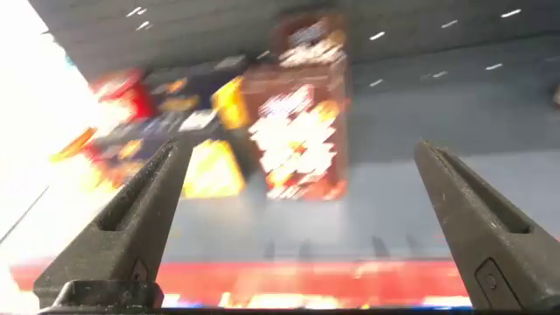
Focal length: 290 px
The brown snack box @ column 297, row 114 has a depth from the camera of 9.8 inches.
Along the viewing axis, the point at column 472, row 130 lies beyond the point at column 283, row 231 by 2.3 inches.
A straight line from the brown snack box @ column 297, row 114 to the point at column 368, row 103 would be 9.1 inches long.
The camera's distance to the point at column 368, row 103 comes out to 17.4 inches.
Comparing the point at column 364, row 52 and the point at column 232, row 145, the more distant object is the point at column 364, row 52.
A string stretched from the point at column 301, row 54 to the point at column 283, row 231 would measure 8.8 inches.
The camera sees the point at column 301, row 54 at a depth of 14.7 inches.
